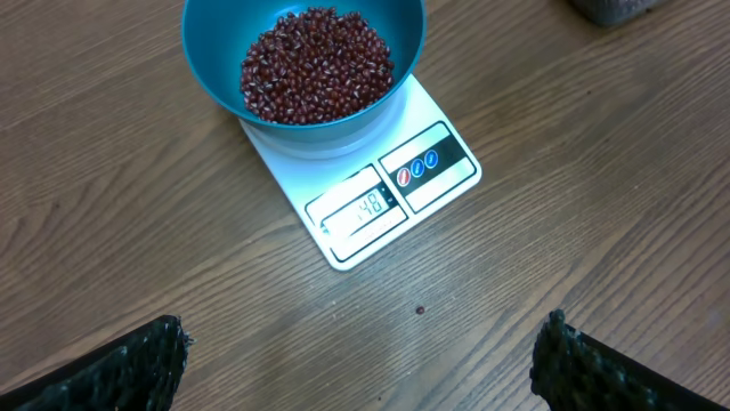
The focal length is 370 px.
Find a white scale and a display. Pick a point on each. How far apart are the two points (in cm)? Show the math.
White scale: pixel (366, 186), depth ≈ 30.8 cm
Display: pixel (361, 211), depth ≈ 30.5 cm
Difference in the image plane ≈ 2.1 cm
Depth difference = 30.8 − 30.5 = 0.3 cm
Straight-line distance = √(difference in the image plane² + depth difference²) = √(2.1² + 0.3²) = 2.1 cm
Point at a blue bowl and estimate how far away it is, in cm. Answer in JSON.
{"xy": [224, 23], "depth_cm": 28.3}
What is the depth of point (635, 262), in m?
0.31
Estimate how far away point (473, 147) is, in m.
0.34
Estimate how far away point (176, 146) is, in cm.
33.7
